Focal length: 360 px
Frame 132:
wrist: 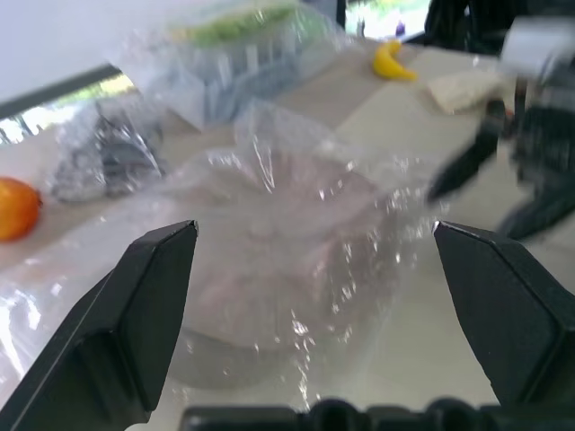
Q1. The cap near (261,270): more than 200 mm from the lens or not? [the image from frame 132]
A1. Yes

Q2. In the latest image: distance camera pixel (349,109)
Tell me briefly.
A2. 506 mm or so.

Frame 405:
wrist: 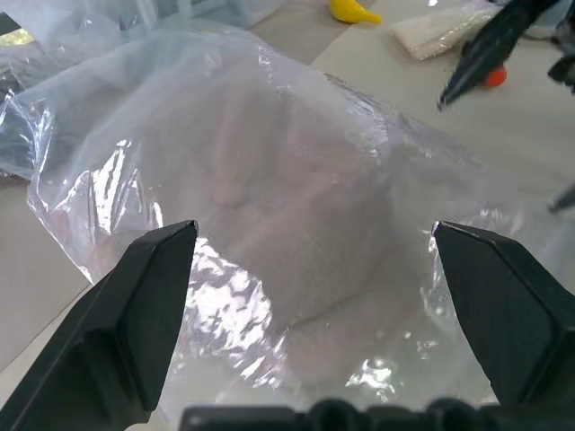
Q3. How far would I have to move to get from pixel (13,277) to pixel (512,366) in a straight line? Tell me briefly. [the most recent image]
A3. About 269 mm apart.

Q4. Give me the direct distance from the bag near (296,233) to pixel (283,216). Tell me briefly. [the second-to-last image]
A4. Looks like 23 mm.

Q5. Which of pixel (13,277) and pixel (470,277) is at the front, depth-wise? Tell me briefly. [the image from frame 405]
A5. Pixel (470,277), by the look of it.

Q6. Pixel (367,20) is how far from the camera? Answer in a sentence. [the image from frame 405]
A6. Its depth is about 478 mm.

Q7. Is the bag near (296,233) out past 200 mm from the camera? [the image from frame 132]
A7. Yes

